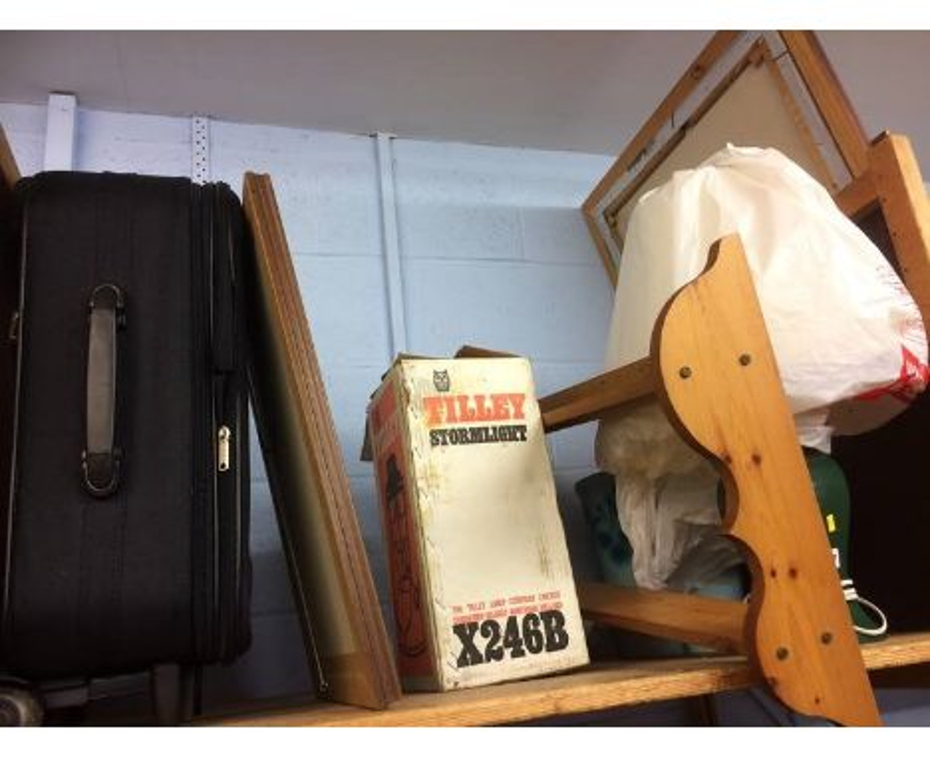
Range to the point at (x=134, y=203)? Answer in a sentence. From the lens, the point at (x=134, y=203) is about 1104 mm away.
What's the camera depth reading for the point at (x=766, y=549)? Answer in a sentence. The camera is separated from the point at (x=766, y=549) by 965 mm.
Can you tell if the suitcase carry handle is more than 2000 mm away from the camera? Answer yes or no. No.
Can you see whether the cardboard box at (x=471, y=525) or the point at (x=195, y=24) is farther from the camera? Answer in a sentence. Measured from the camera, the farther of the cardboard box at (x=471, y=525) and the point at (x=195, y=24) is the point at (x=195, y=24).
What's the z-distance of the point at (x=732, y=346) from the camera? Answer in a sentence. In camera coordinates, the point at (x=732, y=346) has a depth of 999 mm.
